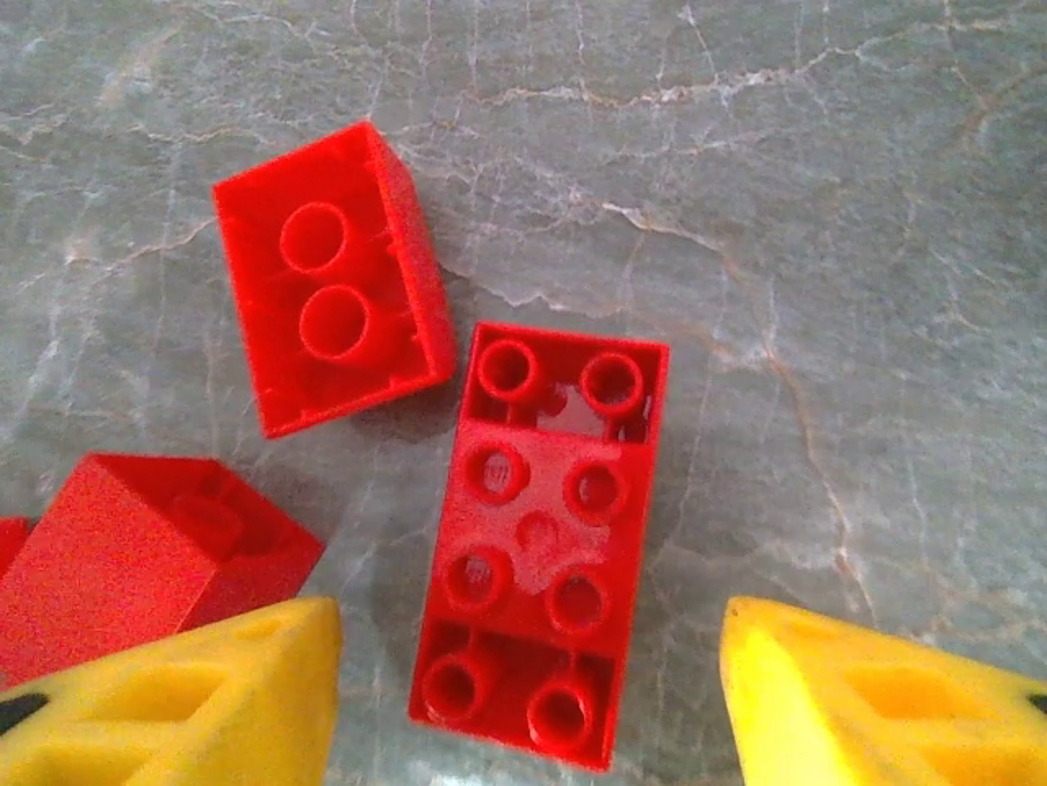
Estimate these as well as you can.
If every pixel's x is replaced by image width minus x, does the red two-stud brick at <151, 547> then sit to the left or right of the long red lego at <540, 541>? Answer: Right
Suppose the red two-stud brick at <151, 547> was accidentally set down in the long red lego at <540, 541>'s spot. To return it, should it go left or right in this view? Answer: Left
